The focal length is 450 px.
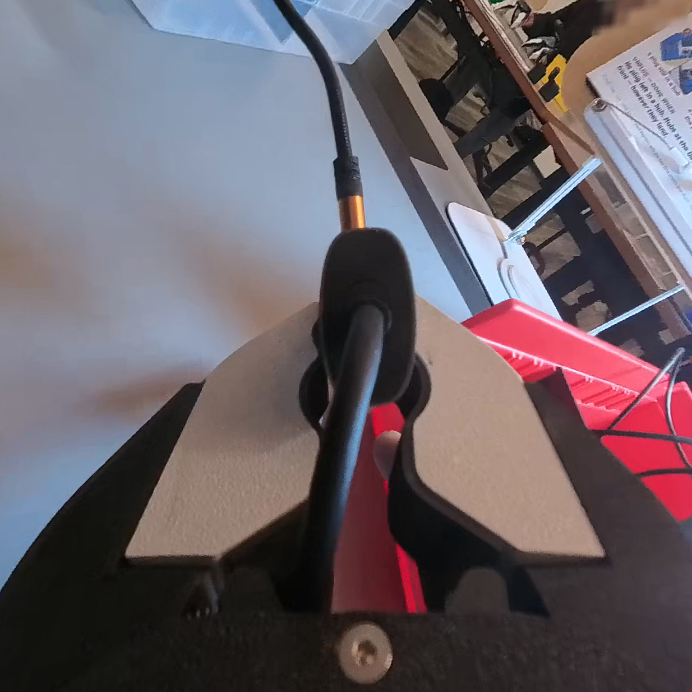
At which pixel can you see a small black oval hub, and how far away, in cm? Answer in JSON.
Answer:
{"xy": [364, 269], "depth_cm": 8.1}

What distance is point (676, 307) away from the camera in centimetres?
136.9

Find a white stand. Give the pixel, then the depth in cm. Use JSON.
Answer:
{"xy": [674, 219], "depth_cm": 34.8}

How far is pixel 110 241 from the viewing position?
0.203 m

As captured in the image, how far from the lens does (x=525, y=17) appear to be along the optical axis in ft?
6.750

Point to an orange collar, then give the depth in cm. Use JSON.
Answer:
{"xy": [350, 210], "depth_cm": 12.1}

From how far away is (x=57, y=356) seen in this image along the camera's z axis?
0.553 ft

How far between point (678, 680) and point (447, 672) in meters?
0.027

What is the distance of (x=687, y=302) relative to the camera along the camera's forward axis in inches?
55.15

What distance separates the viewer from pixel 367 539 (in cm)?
21.8

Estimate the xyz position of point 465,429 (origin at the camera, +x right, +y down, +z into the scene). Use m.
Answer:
(0.022, 0.015, 0.083)

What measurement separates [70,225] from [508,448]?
0.198 m

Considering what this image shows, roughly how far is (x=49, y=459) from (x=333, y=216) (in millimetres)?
238

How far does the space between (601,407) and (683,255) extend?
0.138 meters

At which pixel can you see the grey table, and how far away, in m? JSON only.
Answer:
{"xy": [31, 263], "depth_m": 0.178}

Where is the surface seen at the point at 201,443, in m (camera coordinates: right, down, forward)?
(-0.025, 0.017, 0.082)

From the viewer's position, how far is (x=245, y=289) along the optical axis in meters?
0.241

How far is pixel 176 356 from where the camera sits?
0.198m

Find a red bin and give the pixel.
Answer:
(643, 426)
